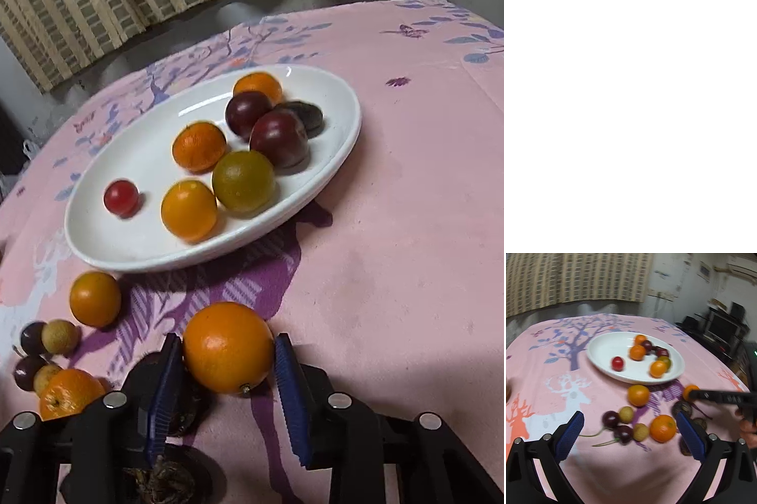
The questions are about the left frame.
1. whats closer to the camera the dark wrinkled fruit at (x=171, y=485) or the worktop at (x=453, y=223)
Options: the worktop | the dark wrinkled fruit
the dark wrinkled fruit
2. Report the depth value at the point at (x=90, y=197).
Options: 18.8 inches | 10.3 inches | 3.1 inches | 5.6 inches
10.3 inches
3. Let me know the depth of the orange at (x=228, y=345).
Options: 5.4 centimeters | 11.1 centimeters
11.1 centimeters
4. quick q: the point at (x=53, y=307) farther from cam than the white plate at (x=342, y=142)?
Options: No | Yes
Yes
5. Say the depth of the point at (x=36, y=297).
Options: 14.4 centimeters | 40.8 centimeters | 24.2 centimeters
24.2 centimeters
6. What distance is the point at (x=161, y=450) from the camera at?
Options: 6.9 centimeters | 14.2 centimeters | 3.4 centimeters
6.9 centimeters
